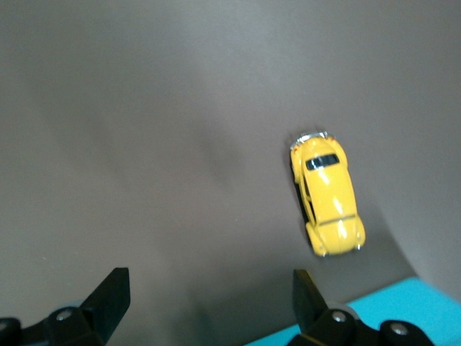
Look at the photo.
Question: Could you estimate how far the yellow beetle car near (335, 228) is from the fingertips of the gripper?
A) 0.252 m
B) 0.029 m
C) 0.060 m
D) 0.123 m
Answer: D) 0.123 m

